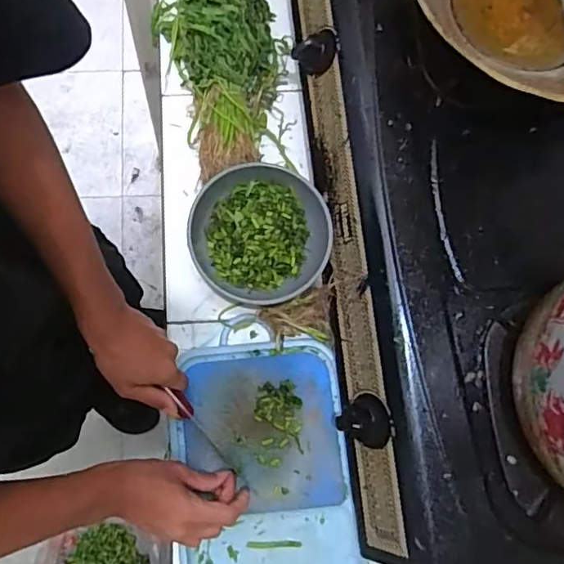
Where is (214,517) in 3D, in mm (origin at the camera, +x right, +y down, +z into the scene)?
(-70, 225, 535)

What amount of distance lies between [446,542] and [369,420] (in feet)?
0.40

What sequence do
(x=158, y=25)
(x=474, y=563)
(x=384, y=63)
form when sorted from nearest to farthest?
(x=474, y=563)
(x=384, y=63)
(x=158, y=25)

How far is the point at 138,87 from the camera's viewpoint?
147.8cm

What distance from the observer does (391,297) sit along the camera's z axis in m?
0.57

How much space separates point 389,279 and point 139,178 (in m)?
1.05

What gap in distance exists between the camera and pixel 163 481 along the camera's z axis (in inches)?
20.77

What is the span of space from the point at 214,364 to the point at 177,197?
21.5 cm

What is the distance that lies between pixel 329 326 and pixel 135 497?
277 millimetres

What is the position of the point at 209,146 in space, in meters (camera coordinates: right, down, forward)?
(-0.089, -0.162, 0.625)

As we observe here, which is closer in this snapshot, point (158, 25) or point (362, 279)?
point (362, 279)

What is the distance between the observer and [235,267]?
0.63 meters

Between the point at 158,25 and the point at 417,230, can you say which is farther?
the point at 158,25

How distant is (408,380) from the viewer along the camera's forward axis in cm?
55.4

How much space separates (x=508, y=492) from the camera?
0.54 metres

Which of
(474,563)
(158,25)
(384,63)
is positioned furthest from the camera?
(158,25)

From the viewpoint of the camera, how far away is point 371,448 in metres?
0.58

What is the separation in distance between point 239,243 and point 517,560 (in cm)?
40.1

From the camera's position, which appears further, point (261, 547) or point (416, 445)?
point (261, 547)

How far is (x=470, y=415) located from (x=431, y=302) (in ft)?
0.36

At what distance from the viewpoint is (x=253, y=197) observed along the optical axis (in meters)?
0.64

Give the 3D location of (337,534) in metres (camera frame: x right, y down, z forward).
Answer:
(0.054, 0.274, 0.628)

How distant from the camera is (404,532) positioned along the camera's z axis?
1.811 feet
